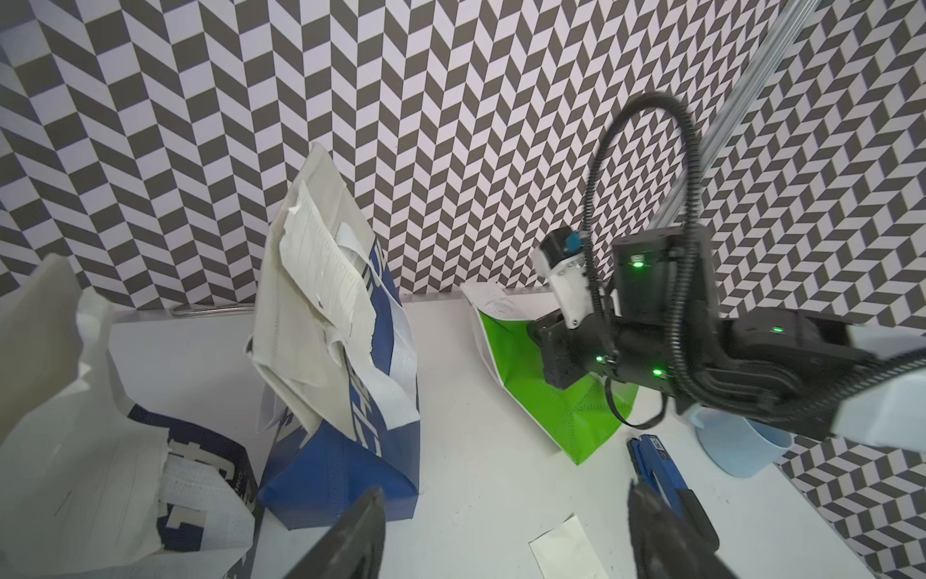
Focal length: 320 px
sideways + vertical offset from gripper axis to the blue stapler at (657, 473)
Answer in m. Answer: Right: 0.220 meters / down: 0.288 meters
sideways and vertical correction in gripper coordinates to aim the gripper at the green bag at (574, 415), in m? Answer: Right: 0.098 meters / down: 0.188 meters
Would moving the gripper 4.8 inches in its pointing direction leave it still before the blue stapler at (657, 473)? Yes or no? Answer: Yes
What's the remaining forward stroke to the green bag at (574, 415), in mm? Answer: Around 229 millimeters
